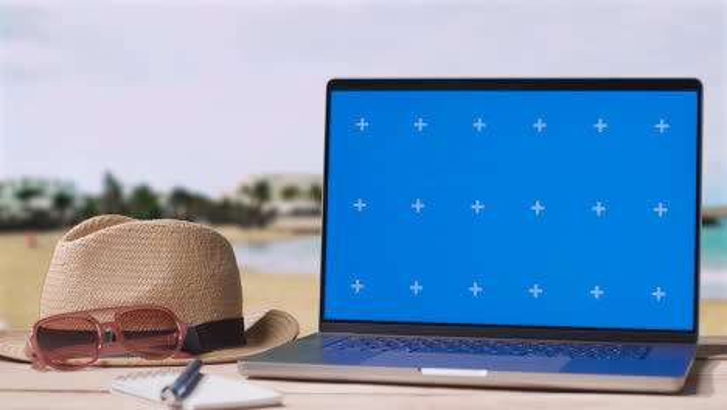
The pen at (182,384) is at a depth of 103 cm.
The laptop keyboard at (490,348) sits 117 cm from the camera.
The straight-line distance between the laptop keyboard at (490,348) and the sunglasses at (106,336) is 35 cm.
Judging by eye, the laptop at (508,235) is 125 cm from the camera.
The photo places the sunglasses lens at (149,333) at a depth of 123 cm.
